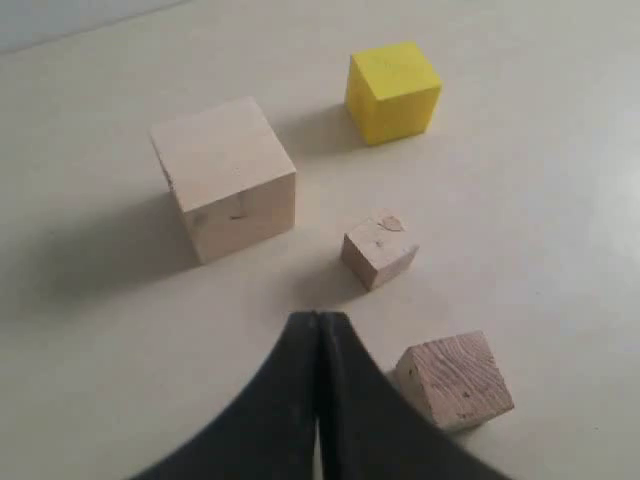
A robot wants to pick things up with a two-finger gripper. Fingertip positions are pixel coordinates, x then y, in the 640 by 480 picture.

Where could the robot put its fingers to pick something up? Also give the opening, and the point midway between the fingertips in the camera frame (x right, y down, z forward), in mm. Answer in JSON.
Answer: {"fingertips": [[330, 244], [422, 270]], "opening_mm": 73, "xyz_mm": [45, 31, 384]}

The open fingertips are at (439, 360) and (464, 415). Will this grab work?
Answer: No

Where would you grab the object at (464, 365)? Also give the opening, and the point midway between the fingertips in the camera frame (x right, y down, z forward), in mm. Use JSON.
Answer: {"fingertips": [[433, 322], [461, 465]], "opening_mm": 89, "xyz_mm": [84, 112, 325]}

